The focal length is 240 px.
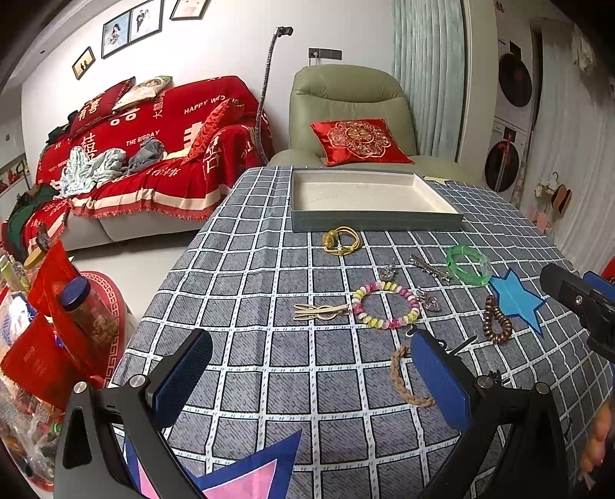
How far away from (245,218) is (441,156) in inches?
51.14

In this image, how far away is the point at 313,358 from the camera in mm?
192

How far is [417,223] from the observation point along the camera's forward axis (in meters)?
0.344

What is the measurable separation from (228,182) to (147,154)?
0.762 meters

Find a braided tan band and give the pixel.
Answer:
(406,378)

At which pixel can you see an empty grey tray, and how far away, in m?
[375, 222], 0.339 m

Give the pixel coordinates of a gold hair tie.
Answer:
[342,239]

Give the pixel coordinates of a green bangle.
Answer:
(469, 265)

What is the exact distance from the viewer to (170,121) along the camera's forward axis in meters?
1.213

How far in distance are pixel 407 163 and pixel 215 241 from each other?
96.6 cm

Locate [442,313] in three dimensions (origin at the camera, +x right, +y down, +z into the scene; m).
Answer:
(0.144, 0.055, 0.225)

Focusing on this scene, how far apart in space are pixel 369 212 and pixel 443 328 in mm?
190

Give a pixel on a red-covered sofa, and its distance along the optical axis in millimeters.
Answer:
(144, 182), 923 millimeters

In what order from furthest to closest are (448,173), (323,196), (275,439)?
(448,173), (323,196), (275,439)

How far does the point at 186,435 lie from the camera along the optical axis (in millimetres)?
129

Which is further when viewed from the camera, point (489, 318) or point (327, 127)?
point (327, 127)

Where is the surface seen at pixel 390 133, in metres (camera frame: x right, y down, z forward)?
(0.435, -0.701, 1.101)

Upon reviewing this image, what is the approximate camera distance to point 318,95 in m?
1.144

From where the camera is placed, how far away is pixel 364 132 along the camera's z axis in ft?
3.360

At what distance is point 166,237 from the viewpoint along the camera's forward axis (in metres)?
1.328

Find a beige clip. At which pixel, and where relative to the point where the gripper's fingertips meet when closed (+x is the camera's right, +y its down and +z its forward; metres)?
(321, 311), offset (0.011, 0.013, 0.098)

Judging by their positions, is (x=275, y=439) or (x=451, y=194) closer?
(x=275, y=439)

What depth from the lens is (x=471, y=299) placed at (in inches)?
9.36
